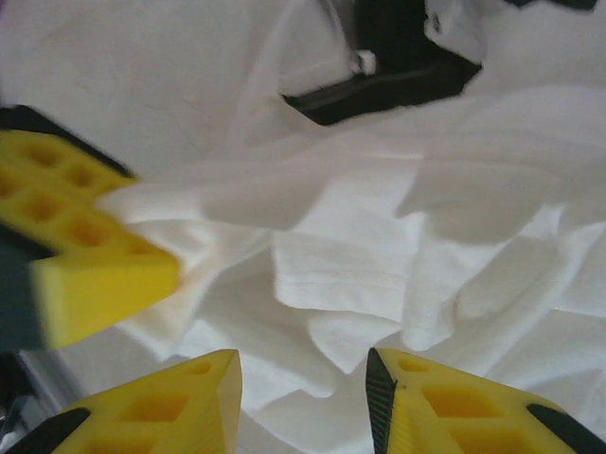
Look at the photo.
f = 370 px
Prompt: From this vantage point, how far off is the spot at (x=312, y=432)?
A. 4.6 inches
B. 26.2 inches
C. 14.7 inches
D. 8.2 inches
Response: D

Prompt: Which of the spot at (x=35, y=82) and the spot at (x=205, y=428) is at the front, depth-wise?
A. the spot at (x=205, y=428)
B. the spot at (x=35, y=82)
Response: A

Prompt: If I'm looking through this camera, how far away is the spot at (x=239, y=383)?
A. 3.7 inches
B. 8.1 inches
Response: A

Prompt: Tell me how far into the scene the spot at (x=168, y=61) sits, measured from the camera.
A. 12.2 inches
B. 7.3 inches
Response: A

